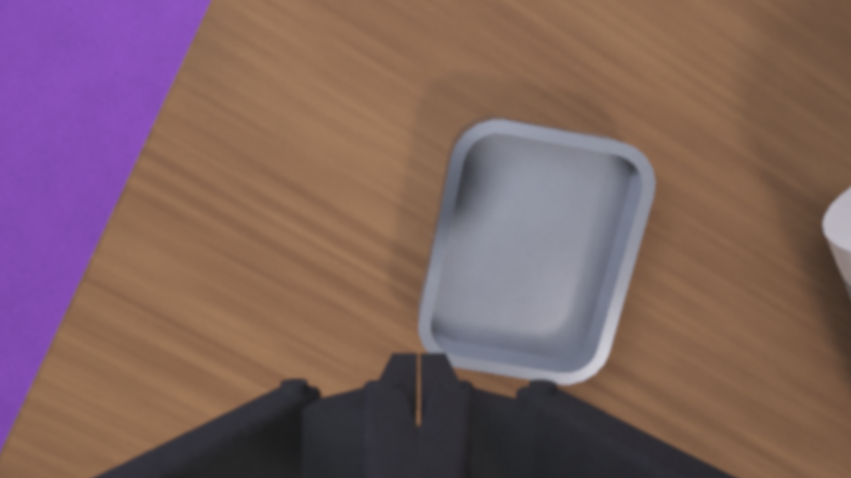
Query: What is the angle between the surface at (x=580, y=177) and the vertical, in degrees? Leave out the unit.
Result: 90
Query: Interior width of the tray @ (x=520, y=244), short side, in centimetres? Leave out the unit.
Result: 5.5
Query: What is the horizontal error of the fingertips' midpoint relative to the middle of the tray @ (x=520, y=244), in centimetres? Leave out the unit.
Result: 3.8
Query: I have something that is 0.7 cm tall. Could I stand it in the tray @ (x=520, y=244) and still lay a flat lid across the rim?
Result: Yes.
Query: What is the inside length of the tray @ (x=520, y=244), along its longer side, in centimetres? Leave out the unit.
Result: 7.3
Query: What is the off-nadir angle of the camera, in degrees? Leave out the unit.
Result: 15
